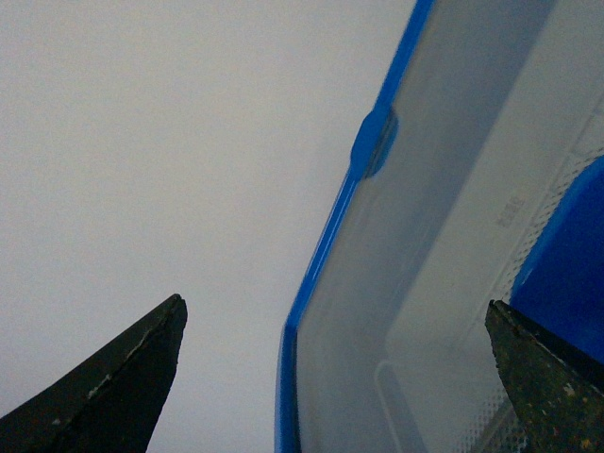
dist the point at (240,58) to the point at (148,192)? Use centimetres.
Roughly 18.3 cm.
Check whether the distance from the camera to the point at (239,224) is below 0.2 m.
No.
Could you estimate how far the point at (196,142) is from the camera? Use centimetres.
Roughly 42.5 cm.
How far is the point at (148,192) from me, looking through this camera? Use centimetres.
Roughly 44.1 cm.
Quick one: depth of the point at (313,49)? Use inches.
Roughly 15.7 in.
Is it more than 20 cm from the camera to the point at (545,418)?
No.
